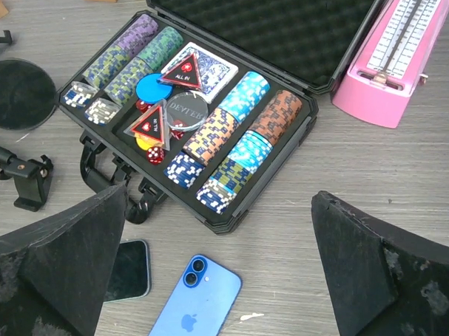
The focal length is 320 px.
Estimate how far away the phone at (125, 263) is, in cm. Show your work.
Physical span: about 7.0 cm
Opposite edges: (125, 241), (127, 298)
Span in the image = sqrt((127 - 125)^2 + (298 - 241)^2) = 57 px
Distance = focal length * physical span / span in the image = 320 * 7.0 / 57 = 39.3 cm
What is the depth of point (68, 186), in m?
0.475
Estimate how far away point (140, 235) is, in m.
0.429
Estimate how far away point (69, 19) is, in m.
0.611
